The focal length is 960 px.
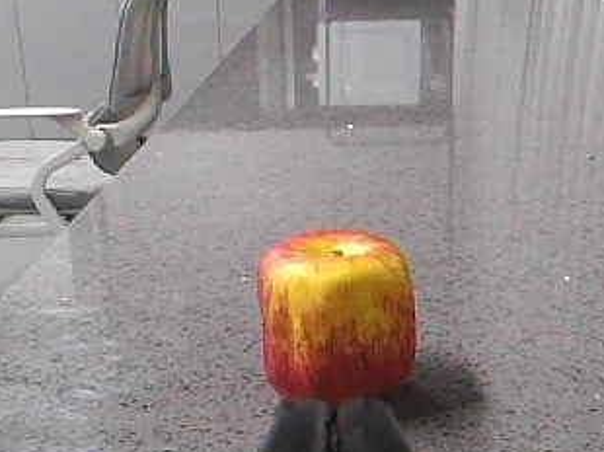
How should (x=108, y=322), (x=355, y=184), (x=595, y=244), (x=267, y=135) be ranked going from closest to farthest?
(x=108, y=322)
(x=595, y=244)
(x=355, y=184)
(x=267, y=135)

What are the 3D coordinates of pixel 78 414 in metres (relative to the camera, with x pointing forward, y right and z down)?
(0.403, -0.093, 0.078)

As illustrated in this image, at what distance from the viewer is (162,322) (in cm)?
48.9

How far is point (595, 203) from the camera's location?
0.649 meters

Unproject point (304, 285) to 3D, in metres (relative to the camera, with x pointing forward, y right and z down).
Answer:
(0.370, 0.001, 0.023)

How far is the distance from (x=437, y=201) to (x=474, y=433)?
313 millimetres

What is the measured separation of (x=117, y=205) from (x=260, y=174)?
0.404ft

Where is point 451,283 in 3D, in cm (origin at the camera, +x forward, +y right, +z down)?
(52.4, 8.2, 3.2)

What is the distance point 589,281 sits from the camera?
20.38 inches

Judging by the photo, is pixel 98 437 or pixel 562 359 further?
pixel 562 359

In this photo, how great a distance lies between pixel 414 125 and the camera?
2.950 feet

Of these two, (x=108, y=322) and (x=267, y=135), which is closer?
(x=108, y=322)

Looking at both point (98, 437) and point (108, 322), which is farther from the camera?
point (108, 322)

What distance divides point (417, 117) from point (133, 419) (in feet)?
1.933

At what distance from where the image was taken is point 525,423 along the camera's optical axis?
0.377m

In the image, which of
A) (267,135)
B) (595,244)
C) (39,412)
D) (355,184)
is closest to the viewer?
(39,412)

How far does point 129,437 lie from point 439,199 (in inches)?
13.75

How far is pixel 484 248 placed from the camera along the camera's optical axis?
575 millimetres

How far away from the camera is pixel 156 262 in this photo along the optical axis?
576mm

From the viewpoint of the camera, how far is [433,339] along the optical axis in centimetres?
45.5

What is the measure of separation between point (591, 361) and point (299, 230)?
0.794ft

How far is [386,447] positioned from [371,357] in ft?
0.894

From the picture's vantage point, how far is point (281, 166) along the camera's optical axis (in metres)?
0.775
